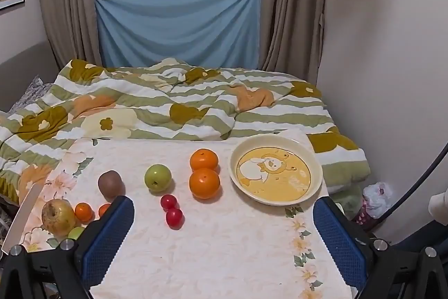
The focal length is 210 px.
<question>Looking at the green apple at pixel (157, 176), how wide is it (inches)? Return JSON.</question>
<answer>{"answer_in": 2.0}</answer>
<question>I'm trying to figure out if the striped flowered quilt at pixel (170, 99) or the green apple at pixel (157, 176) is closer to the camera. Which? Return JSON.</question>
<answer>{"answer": "green apple"}</answer>
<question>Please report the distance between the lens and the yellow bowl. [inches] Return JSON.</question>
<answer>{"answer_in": 19.8}</answer>
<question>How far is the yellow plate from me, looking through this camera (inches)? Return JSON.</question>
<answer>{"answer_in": 17.8}</answer>
